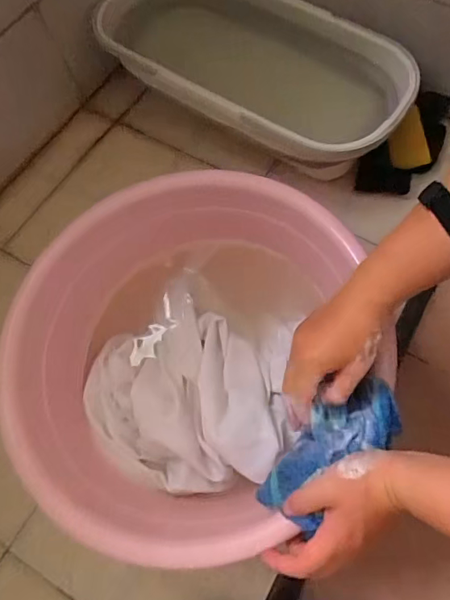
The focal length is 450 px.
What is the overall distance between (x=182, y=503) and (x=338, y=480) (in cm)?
20.9

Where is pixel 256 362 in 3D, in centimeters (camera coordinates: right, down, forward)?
(4.3, 7.7, 58.3)

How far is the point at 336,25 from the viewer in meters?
0.684

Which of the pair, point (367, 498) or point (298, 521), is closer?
point (367, 498)

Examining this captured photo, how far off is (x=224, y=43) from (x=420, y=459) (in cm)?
78.3

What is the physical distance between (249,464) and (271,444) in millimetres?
32

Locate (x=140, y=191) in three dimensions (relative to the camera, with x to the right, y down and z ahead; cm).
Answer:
(-10.2, -13.6, 56.1)

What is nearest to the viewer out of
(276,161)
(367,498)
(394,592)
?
(367,498)

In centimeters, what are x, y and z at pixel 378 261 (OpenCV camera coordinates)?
(13.8, -3.5, 38.8)

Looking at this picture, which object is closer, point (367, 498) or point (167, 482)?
point (367, 498)

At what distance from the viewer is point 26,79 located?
2.521 feet

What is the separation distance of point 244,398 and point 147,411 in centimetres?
11.2

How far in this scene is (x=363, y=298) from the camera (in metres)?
0.392

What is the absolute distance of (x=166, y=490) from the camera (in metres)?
0.538

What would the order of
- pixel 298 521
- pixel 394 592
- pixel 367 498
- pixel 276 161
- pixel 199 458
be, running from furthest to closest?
1. pixel 276 161
2. pixel 394 592
3. pixel 199 458
4. pixel 298 521
5. pixel 367 498

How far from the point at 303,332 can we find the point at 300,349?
1.6cm

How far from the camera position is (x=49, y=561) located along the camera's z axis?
606mm

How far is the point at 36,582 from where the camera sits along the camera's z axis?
0.593m

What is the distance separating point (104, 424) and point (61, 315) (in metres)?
0.159

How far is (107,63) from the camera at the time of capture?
780mm

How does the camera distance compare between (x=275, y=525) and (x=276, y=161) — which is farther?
(x=276, y=161)

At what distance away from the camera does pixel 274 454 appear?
0.508 meters

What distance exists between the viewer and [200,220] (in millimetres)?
603
